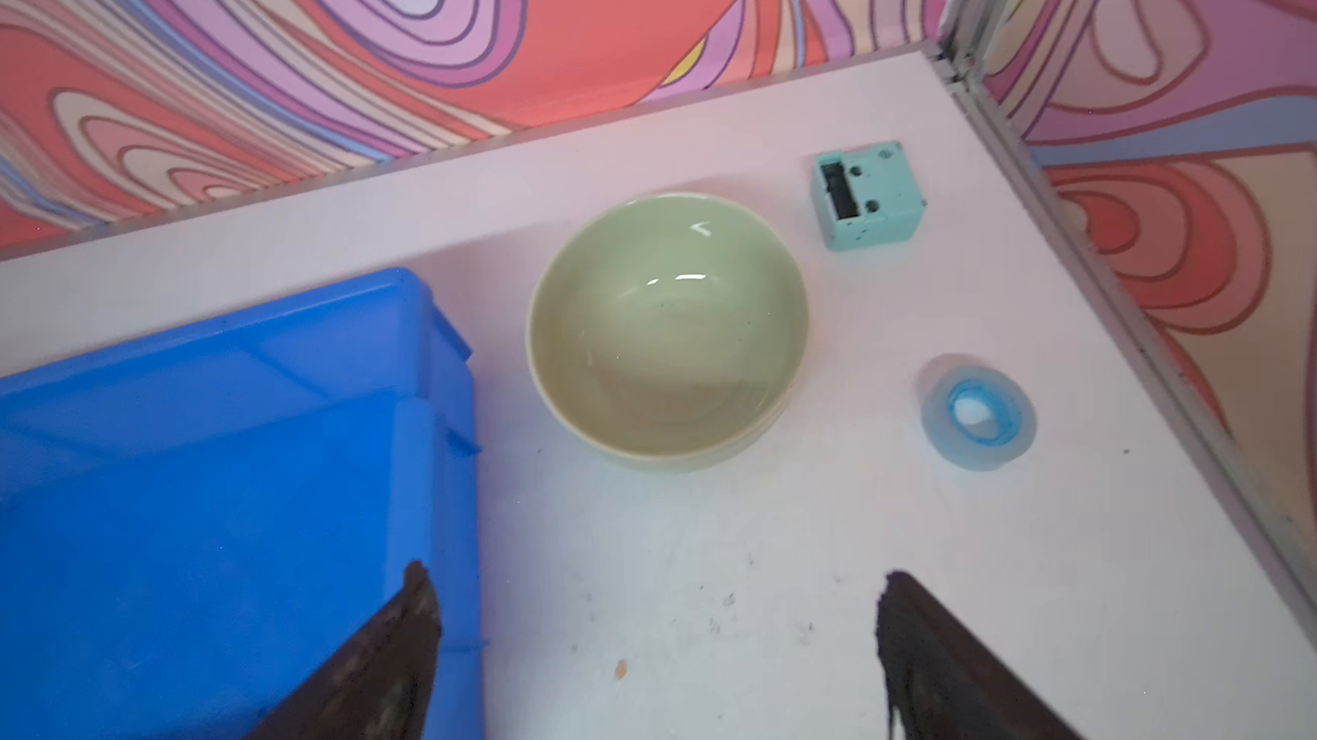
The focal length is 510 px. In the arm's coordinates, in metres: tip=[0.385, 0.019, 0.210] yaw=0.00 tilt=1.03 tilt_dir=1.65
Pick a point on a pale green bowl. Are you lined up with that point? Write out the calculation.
Pale green bowl: at (670, 329)
Where the gripper would land if lowered straight down: (710, 631)
Gap right in the picture ≈ -0.017 m
Gap up in the picture ≈ 0.165 m
Picture right, in the arm's axes = (cos(yaw), sin(yaw)) = (cos(0.00), sin(0.00)) = (1.000, 0.000)
Picture up, in the arm's axes = (-sin(yaw), cos(yaw)) = (0.000, 1.000)
Move = gap right * picture right + gap up * picture up = -0.017 * (1.000, 0.000) + 0.165 * (0.000, 1.000) = (-0.017, 0.165) m
Goal = tip + move = (0.385, 0.019) + (-0.017, 0.165) = (0.368, 0.184) m
Distance to move = sqrt((-0.017)^2 + 0.165^2) = 0.166 m
Lined up (within 0.02 m)? 0.166 >= 0.02, so no
